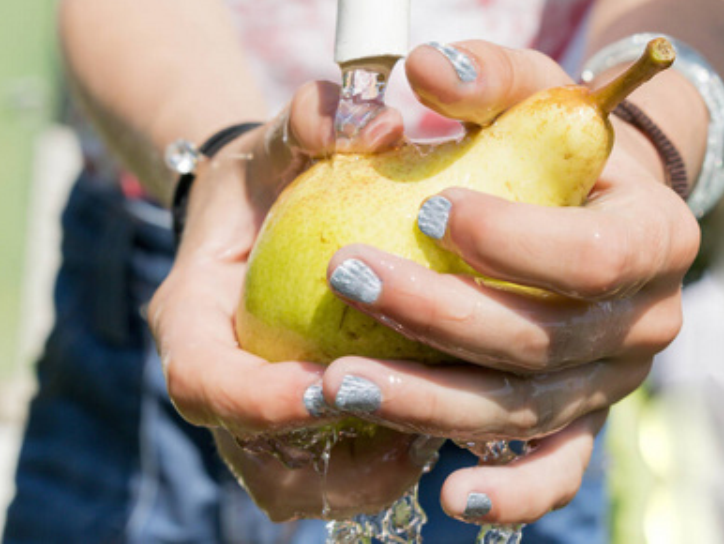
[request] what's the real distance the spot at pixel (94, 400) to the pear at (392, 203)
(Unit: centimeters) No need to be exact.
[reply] Just about 22 cm.
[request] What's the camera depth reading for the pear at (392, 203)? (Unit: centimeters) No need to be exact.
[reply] The pear at (392, 203) sits about 33 cm away.
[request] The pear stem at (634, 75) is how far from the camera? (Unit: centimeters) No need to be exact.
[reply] Close to 32 cm.
